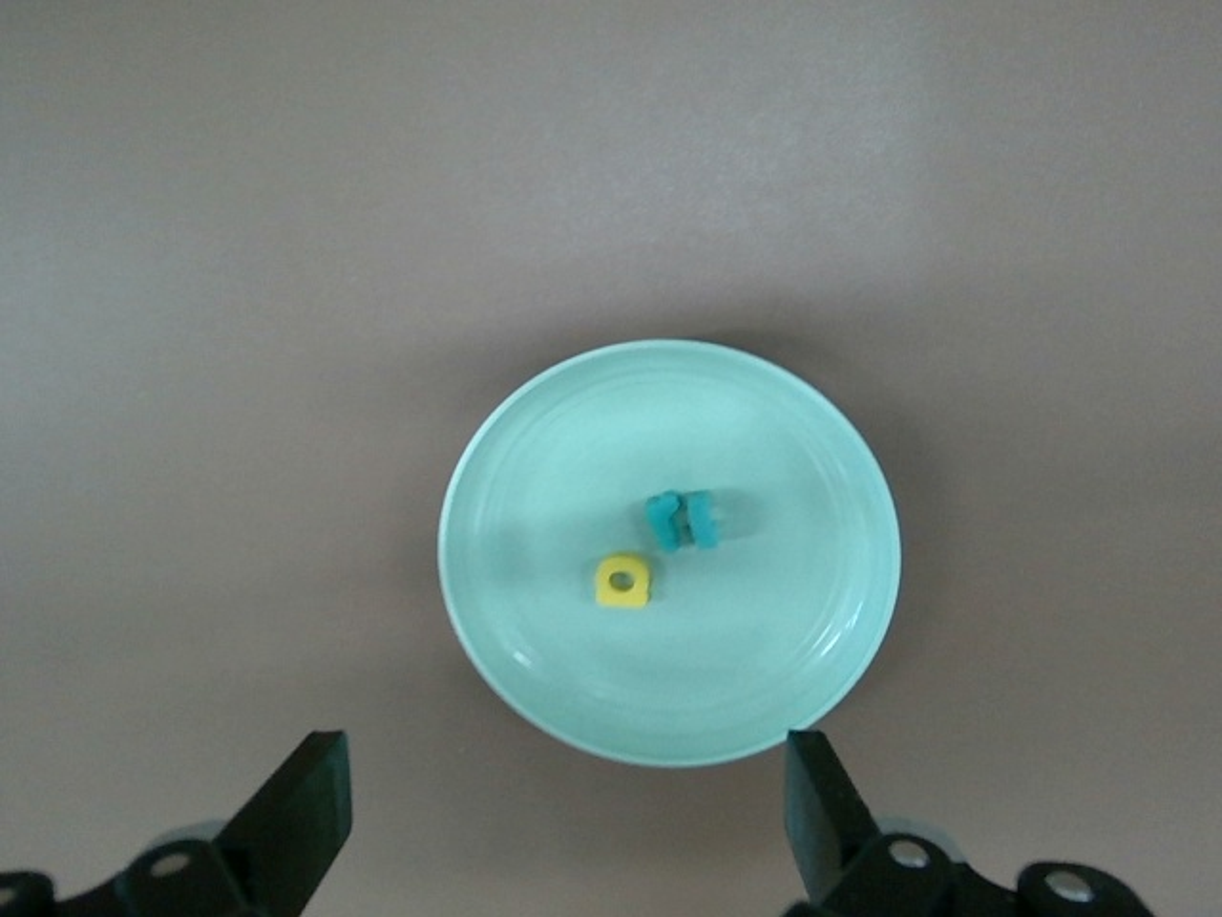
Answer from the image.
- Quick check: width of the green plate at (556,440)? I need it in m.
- about 0.197 m
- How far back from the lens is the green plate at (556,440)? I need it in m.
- about 0.326 m
